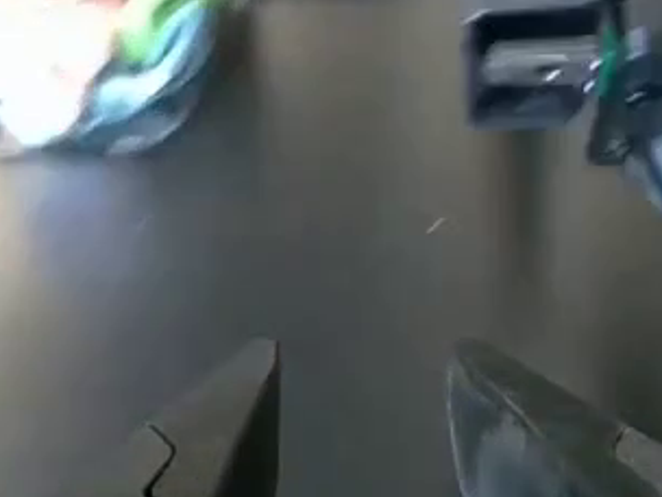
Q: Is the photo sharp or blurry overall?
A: Blurry
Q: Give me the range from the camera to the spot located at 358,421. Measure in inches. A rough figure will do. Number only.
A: 11
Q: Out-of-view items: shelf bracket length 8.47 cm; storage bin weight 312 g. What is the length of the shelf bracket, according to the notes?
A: 8.47 cm
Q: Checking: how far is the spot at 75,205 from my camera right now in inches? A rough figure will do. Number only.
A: 16
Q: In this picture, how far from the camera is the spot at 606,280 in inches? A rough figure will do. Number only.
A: 12
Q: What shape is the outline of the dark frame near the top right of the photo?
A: It is roughly rectangular.
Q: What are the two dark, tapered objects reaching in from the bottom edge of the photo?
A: The gripper's fingers
